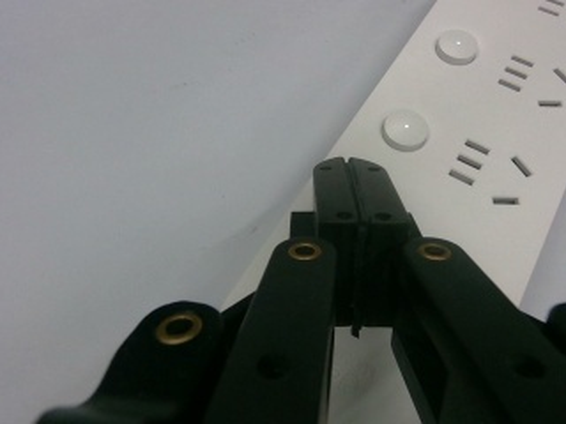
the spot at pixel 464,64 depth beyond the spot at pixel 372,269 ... 53 millimetres
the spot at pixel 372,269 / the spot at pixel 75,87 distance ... 170 millimetres
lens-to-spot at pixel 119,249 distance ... 148 millimetres
